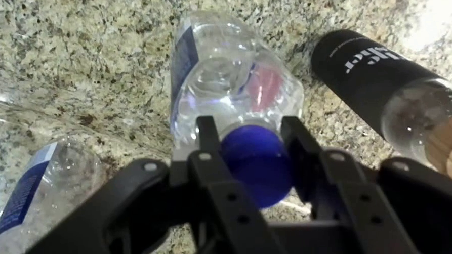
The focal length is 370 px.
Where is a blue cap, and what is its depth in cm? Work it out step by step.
Pixel: (254, 155)
Edge pixels: (238, 128), (282, 198)
Apparent span = sqrt((282 - 238)^2 + (198 - 128)^2) = 83 px
Actual span ≈ 3.3 cm
Depth = focal length * actual span / apparent span = 370 * 3.3 / 83 = 14.7 cm
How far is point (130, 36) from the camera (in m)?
0.44
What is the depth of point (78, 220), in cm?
9.4
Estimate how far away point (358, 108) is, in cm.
36.6
